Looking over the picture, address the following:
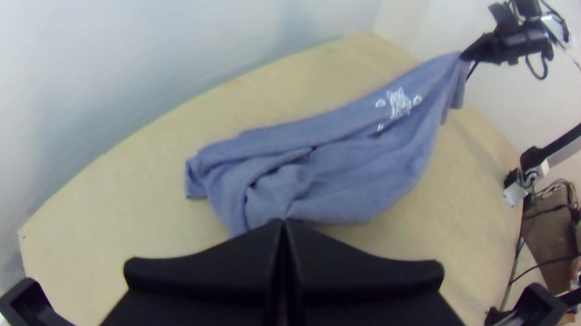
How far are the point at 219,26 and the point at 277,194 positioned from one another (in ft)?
1.422

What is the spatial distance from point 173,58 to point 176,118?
0.161 metres

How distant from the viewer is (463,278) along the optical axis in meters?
0.291

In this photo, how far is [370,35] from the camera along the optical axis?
73.2 centimetres

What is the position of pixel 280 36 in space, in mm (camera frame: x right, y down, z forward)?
(-29, -385, 634)

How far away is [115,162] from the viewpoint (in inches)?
13.06

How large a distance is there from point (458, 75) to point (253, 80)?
42.1 cm

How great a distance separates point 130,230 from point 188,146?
0.171m

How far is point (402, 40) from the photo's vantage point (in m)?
1.091

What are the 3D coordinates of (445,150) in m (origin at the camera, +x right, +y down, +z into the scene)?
(0.357, -0.029, 0.451)

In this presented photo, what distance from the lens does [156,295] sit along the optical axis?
0.038 meters

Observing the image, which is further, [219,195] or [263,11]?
[263,11]

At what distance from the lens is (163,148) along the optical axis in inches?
14.27

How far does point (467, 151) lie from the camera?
46.4cm

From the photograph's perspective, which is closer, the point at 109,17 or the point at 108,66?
the point at 109,17

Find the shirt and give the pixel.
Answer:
(353, 153)

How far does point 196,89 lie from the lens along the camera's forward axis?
1.808 feet

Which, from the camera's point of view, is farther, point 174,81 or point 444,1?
point 444,1
